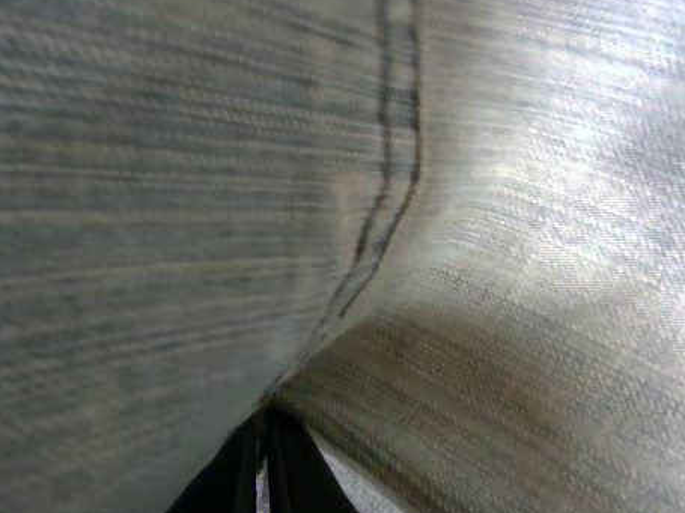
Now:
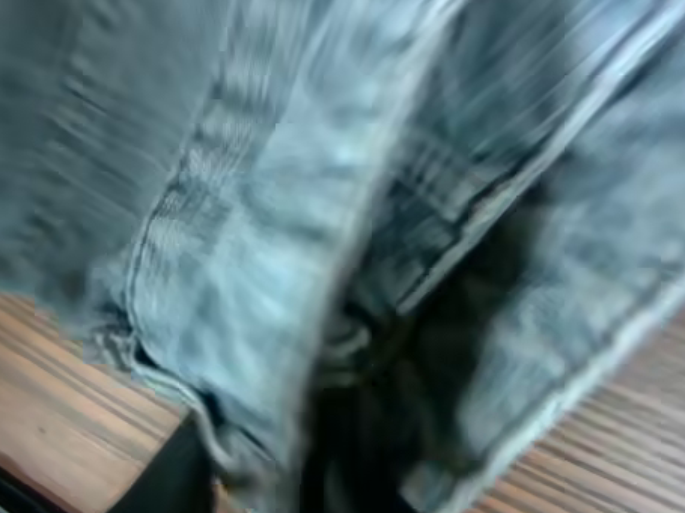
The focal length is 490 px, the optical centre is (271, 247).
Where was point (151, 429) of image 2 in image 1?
out of view
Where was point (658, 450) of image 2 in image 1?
out of view
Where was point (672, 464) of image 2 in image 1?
out of view
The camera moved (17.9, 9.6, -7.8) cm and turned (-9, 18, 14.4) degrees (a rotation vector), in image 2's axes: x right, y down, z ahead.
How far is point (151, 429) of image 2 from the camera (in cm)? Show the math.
Match in image 1: out of view, so can't triangulate
Depth by eye ≈ 23.0 cm
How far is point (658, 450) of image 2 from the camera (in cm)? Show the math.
Match in image 1: out of view, so can't triangulate
Depth by eye ≈ 13.7 cm
